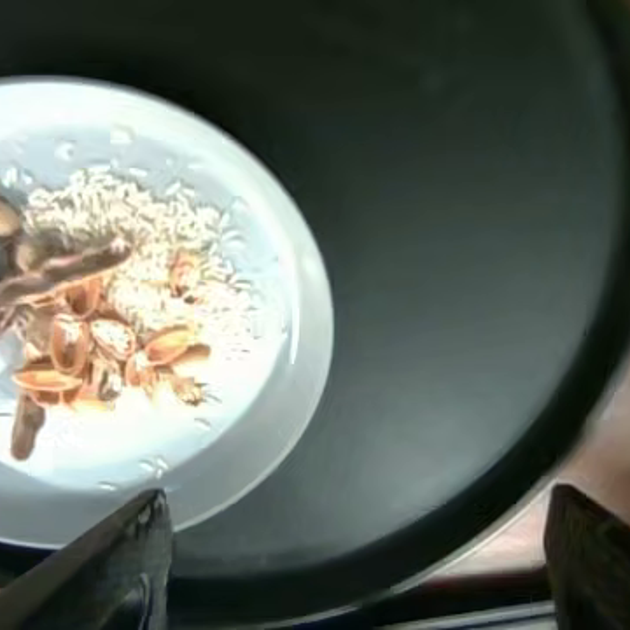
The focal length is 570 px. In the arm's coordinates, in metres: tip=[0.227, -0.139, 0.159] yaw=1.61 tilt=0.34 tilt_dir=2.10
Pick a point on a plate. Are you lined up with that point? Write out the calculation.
Plate: pixel (84, 490)
Where the gripper would land: (249, 285)
Gap right in the picture ≈ -0.077 m
Gap up in the picture ≈ -0.088 m
Picture right, in the arm's axes = (cos(yaw), sin(yaw)) = (cos(1.61), sin(1.61)) = (-0.039, 0.999)
Picture up, in the arm's axes = (-sin(yaw), cos(yaw)) = (-0.999, -0.039)
Move = gap right · picture right + gap up · picture up = -0.077 · (-0.039, 0.999) + (-0.088) · (-0.999, -0.039) = (0.091, -0.073) m
New position = tip + move = (0.227, -0.139) + (0.091, -0.073) = (0.318, -0.212) m
Length of the move = √(0.091² + (-0.073)²) = 0.117 m
Lined up (within 0.02 m)? 0.117 ≥ 0.02, so no
